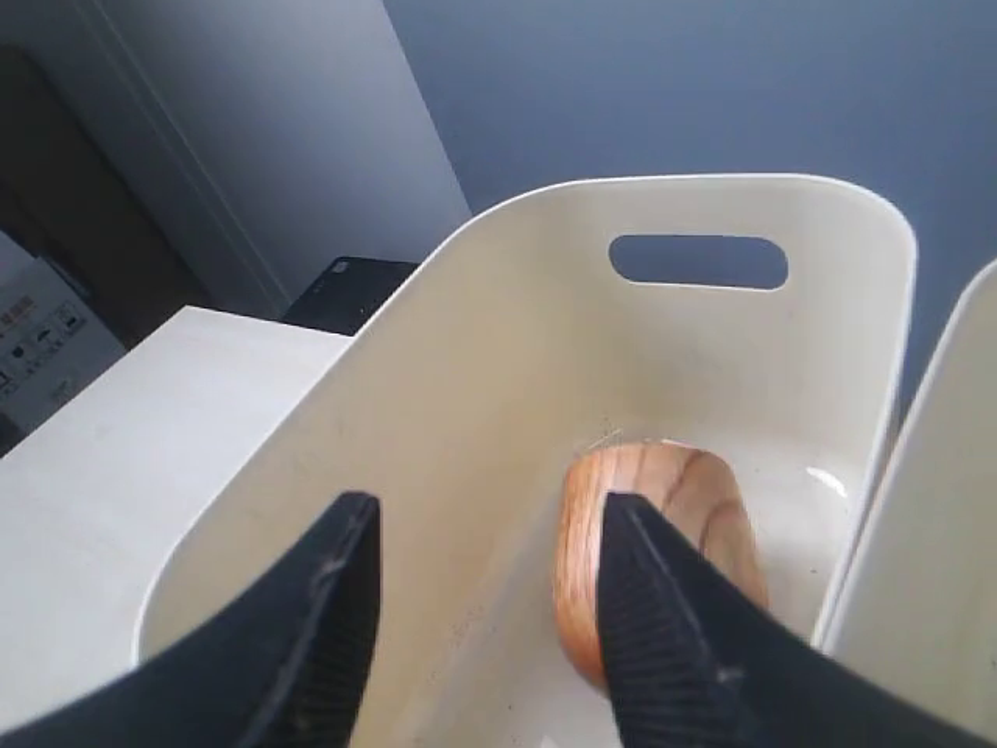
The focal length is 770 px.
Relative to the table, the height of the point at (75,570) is 0.0cm.
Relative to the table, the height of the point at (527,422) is 4.9cm.
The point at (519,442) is 4.5cm above the table.
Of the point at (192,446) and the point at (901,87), the point at (192,446) is lower.
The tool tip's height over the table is 20.1cm.
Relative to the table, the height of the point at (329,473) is 11.9cm.
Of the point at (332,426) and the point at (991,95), the point at (332,426) is higher.
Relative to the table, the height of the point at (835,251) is 12.6cm.
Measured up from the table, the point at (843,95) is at 3.2cm.
